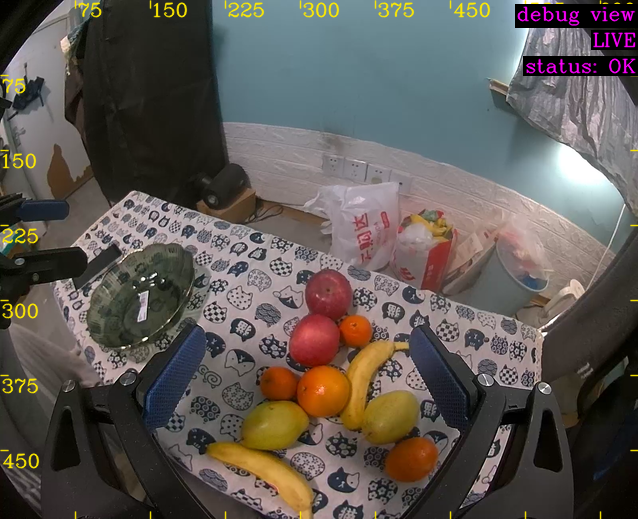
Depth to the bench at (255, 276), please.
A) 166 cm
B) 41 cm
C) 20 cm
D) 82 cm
B

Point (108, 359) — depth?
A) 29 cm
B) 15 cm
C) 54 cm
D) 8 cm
A

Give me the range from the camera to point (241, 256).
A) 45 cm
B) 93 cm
A

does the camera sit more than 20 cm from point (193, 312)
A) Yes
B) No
A

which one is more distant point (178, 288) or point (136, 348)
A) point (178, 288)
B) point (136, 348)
A

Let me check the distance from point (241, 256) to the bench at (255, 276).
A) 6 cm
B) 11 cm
A

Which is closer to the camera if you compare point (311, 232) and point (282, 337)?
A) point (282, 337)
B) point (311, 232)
A

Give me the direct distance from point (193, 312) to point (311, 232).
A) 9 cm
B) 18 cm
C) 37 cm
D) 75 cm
D

